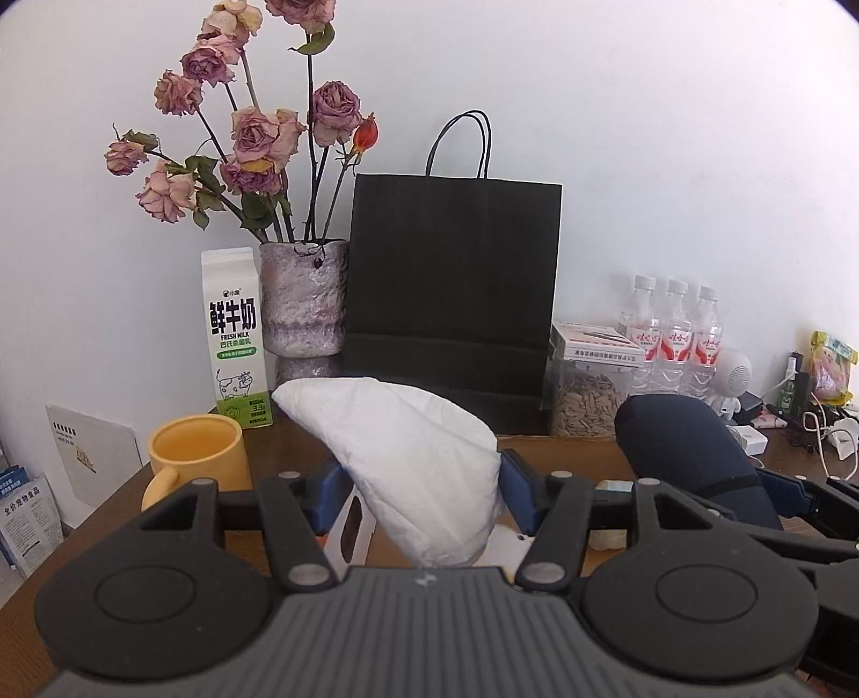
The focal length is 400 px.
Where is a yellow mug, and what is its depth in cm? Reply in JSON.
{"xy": [192, 446], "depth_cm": 34.8}
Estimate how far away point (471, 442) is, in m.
0.138
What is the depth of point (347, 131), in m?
0.374
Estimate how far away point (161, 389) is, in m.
0.676
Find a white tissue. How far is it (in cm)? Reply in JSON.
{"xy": [422, 461], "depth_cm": 12.8}
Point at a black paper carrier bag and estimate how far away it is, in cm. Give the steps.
Location: (451, 262)
Edge pixels: (350, 262), (554, 276)
Span in the image = √((554 − 350)² + (276 − 262)²) = 204 px
True span ≈ 24.8 cm
Distance from the camera = focal length × true span / span in the image = 400 × 24.8 / 204 = 48.6 cm
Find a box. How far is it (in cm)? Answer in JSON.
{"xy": [231, 280], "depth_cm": 43.8}
